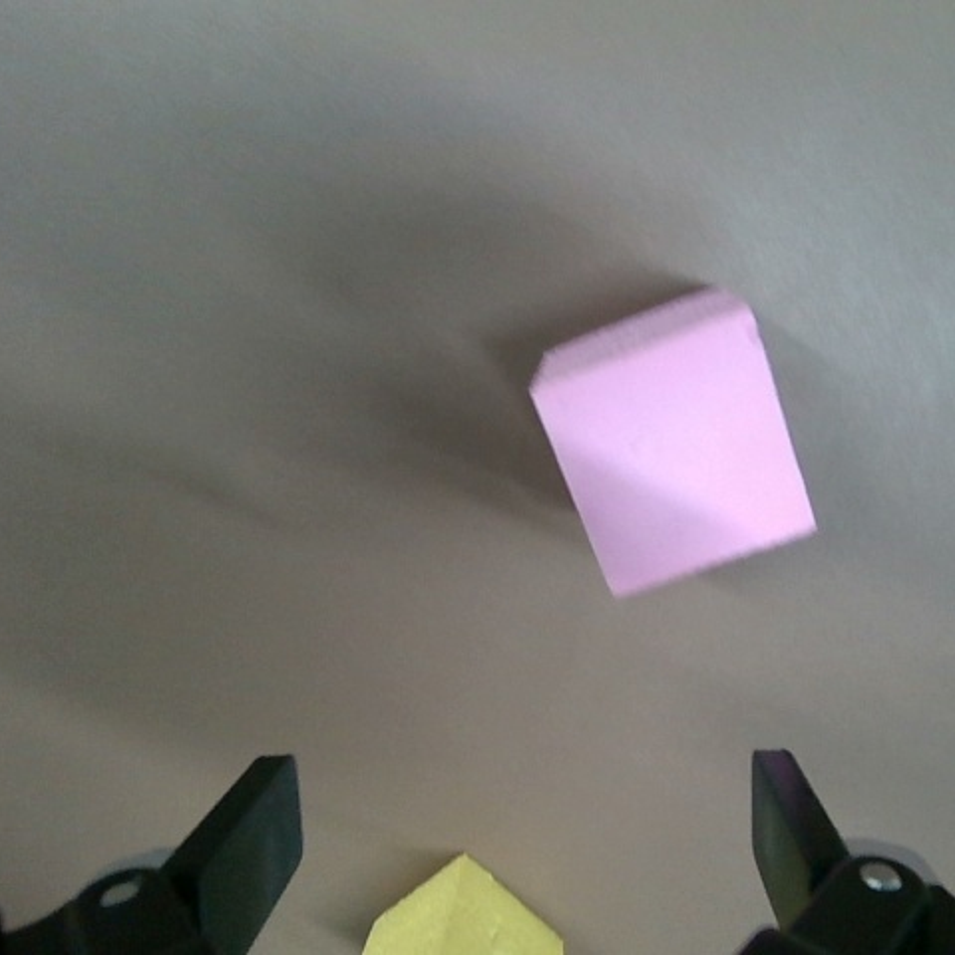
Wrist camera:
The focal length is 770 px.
Would the hand remain short of the pink block at (659, 406) following a 2 cm forward move along its axis? Answer: Yes
Work out how the tool tip must move in its own frame to touch the yellow block at (460, 914). [centimetres] Answer: Left: 3.3 cm; down: 12.2 cm; forward: 11.8 cm
How much left-right adjustment before the fingers are lined up with the pink block at (659, 406)? [centimetres] Answer: Right: 3.2 cm
For alignment with the pink block at (659, 406), how much vertical motion in the tool frame does the gripper need? [centimetres] Answer: Up: 7.4 cm
